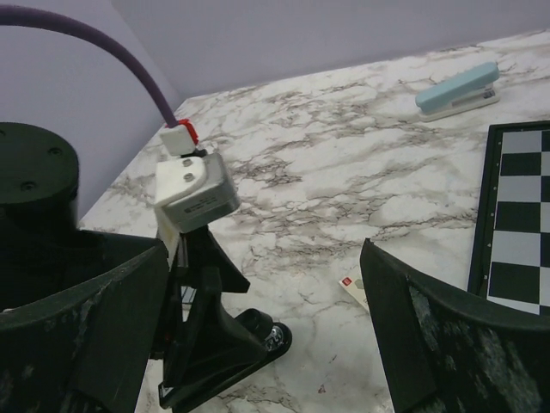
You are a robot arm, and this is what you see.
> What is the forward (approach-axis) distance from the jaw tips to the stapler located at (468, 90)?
Estimated 33.0 centimetres.
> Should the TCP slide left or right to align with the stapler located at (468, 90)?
Right!
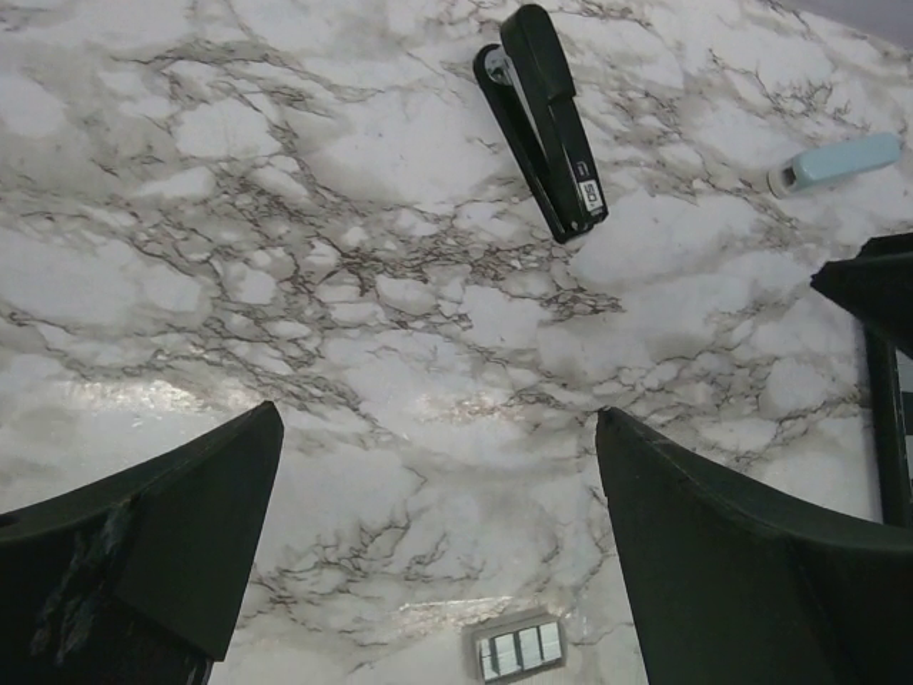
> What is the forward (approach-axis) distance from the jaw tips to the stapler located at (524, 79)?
Estimated 29.2 centimetres.
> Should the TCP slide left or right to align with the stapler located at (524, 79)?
Right!
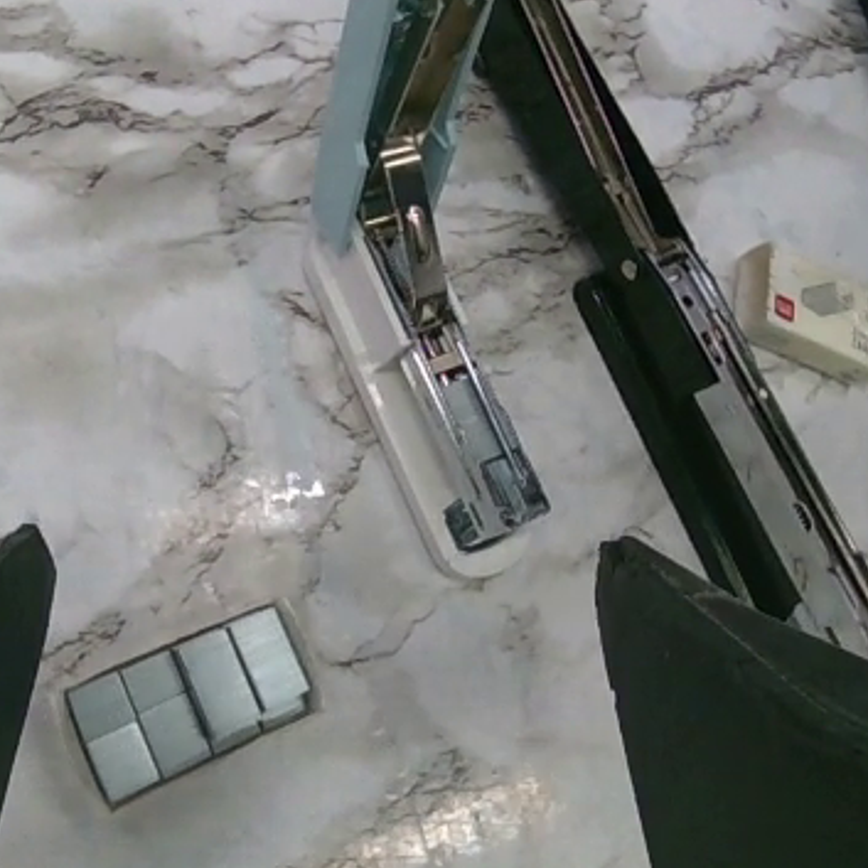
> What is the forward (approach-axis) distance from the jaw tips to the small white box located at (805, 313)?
Estimated 15.4 centimetres.
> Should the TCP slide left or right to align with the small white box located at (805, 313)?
Right!
